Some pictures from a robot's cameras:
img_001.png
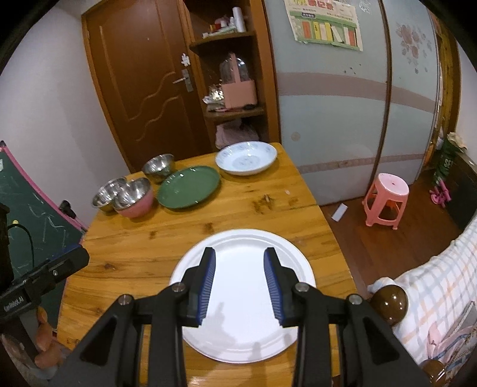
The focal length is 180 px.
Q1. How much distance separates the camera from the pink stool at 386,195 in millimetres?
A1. 854 mm

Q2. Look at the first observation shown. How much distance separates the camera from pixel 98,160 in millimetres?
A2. 1092 mm

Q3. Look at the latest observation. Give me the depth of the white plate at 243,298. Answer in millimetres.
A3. 259 mm

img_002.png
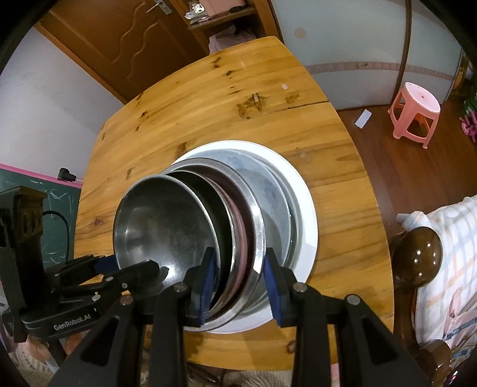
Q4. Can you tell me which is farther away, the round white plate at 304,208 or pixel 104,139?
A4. pixel 104,139

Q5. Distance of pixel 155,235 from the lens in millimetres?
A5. 153 mm

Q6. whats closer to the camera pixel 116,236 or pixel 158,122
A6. pixel 116,236

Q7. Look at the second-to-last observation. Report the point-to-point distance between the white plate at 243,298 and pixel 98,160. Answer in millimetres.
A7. 1471 mm

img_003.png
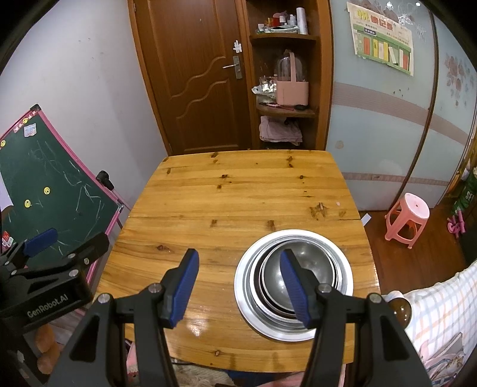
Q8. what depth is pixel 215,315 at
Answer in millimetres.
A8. 293 mm

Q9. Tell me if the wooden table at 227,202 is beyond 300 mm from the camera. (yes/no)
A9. yes

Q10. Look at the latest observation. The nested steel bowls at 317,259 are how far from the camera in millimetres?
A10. 252 mm

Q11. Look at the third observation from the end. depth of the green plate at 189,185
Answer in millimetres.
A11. 487 mm

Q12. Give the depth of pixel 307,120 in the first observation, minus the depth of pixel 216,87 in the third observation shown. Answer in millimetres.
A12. -424 mm

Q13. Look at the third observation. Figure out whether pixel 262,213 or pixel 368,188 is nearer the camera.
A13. pixel 262,213

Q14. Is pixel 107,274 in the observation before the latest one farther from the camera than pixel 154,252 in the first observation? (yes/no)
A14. no

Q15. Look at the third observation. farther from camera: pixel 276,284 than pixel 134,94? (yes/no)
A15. no

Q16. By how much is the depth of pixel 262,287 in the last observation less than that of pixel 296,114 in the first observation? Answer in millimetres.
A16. 541 mm

